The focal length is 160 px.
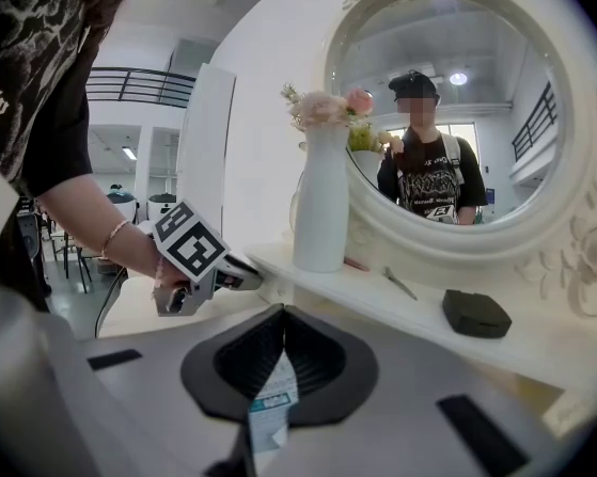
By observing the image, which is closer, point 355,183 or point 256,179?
point 355,183

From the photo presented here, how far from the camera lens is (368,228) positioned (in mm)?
265

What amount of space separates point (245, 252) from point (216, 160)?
786 millimetres

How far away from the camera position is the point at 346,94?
185mm

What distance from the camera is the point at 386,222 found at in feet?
0.774

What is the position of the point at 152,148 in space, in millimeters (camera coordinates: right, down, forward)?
(-2649, -1602, 2012)

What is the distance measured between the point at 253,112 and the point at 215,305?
76.7 centimetres

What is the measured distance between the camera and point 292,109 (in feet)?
0.811

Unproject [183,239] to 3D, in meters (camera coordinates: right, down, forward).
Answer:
(-0.131, 0.003, 0.159)

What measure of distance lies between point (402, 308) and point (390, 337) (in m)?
0.100

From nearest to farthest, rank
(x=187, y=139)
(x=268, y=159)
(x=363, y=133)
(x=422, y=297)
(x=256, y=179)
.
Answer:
(x=422, y=297) < (x=363, y=133) < (x=268, y=159) < (x=256, y=179) < (x=187, y=139)

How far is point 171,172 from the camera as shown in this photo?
2.467 metres

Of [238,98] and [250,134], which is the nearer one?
[250,134]

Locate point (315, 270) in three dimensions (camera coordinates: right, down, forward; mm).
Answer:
(27, 50, 251)

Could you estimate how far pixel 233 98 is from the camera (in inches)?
30.23

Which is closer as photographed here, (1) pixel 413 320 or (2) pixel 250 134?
(1) pixel 413 320

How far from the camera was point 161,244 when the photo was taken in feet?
0.477

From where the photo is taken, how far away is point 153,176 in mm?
2243

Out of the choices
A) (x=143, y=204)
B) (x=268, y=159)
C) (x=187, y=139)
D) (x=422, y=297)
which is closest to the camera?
(x=422, y=297)

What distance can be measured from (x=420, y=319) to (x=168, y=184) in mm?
3716

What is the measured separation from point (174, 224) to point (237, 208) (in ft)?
2.070

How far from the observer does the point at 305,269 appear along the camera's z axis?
10.16 inches

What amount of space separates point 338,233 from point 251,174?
1.742ft
